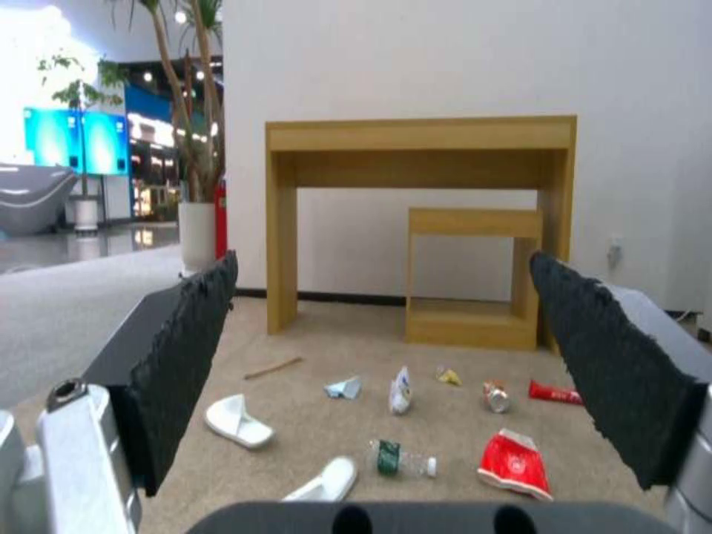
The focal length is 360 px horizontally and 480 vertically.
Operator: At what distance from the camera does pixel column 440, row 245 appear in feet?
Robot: It's 6.9 feet away.
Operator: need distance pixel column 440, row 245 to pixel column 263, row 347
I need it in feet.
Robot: That's roughly 3.6 feet.
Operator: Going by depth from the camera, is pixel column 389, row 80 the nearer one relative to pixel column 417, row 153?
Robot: No.
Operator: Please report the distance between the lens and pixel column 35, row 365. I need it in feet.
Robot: Roughly 4.5 feet from the viewpoint.
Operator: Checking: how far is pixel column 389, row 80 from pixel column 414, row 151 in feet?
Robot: Just about 1.8 feet.
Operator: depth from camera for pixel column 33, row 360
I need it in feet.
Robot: 4.6 feet or so.
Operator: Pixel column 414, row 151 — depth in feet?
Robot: About 5.6 feet.
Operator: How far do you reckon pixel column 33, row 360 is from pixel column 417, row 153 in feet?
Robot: approx 5.7 feet
